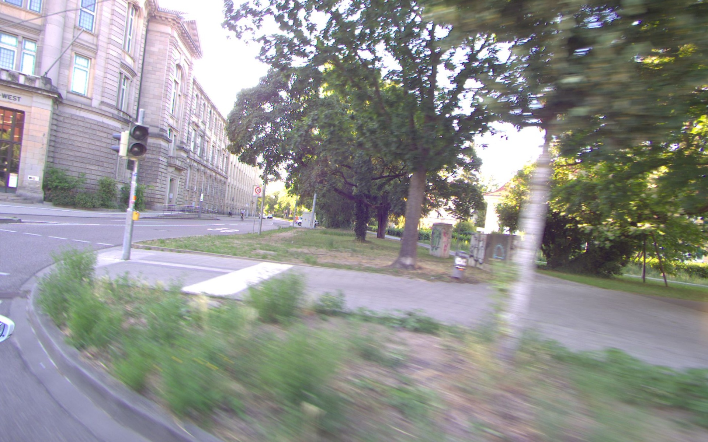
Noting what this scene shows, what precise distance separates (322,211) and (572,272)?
188 ft

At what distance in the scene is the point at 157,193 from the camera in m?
33.7

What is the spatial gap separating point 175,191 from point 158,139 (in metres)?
6.57

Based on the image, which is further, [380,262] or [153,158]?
[153,158]

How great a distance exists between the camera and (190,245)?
12.4 m

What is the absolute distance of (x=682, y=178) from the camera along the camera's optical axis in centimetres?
757

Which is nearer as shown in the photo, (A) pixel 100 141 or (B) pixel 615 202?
(B) pixel 615 202

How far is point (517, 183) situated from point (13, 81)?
3151 cm

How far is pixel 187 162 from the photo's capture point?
44.5 metres

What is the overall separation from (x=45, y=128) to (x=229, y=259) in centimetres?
2170

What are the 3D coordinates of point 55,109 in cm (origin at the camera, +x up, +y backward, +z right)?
(779, -2422, -1995)

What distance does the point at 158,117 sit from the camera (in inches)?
1313

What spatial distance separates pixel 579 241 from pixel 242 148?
1947 centimetres

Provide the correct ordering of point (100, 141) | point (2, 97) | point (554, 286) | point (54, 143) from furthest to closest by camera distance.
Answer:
point (100, 141) → point (54, 143) → point (2, 97) → point (554, 286)

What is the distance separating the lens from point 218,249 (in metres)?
12.2

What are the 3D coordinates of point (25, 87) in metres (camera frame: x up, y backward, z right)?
(8.44, -22.20, -20.10)

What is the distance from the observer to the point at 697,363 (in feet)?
16.4

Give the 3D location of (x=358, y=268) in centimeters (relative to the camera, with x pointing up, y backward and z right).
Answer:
(-107, -1067, 8)

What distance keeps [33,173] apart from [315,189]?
63.5ft

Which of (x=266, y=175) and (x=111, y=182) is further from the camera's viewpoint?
(x=111, y=182)

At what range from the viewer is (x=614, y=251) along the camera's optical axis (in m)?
19.2

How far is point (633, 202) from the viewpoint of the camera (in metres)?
12.7

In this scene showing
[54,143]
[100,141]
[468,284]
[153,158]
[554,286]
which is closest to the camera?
[468,284]
